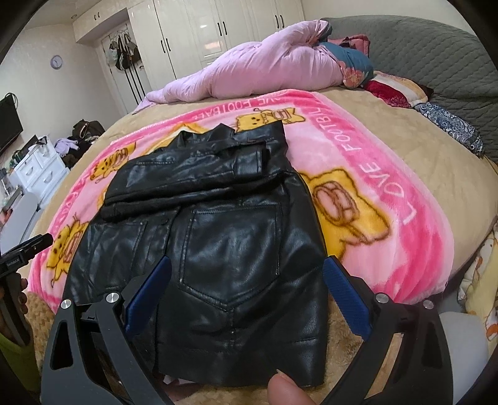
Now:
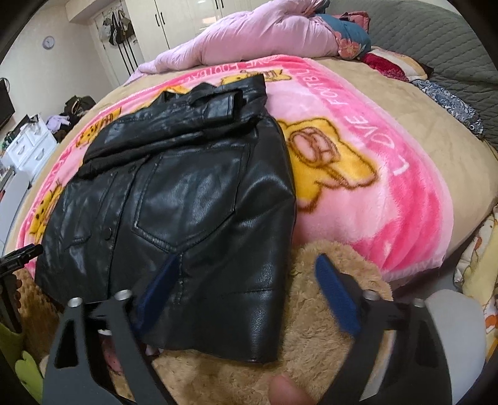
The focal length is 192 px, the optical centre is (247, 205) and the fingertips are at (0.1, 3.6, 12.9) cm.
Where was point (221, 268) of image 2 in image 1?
[273, 322]
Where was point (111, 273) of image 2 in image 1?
[158, 324]
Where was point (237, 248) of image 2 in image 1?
[283, 304]
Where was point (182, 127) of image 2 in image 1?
[212, 182]
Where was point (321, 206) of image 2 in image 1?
[346, 262]
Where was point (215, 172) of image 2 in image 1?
[253, 233]
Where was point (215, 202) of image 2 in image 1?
[259, 264]
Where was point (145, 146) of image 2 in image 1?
[174, 197]
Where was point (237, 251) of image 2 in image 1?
[284, 307]
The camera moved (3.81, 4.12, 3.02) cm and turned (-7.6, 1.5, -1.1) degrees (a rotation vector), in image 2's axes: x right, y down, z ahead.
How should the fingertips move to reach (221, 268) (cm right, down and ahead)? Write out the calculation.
Match in image 1: (273, 322)
Lens distortion: too large to triangulate
Depth by eye ≈ 14.2 cm
Right of the camera ≈ -2.0 cm
Down from the camera ≈ 4.9 cm
From the fingertips = (right, down, depth) − fingertips = (-2.0, 4.9, 14.2) − (0.1, 3.6, 12.9) = (-2.1, 1.3, 1.3) cm
Would the fingertips close on that exact spot? maybe
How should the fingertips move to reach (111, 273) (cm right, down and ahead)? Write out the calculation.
Match in image 1: (158, 324)
Lens distortion: too large to triangulate
Depth by eye ≈ 16.8 cm
Right of the camera ≈ -15.5 cm
Down from the camera ≈ 7.8 cm
From the fingertips = (right, down, depth) − fingertips = (-15.5, 7.8, 16.8) − (0.1, 3.6, 12.9) = (-15.6, 4.2, 3.9) cm
Would the fingertips close on that exact spot? no
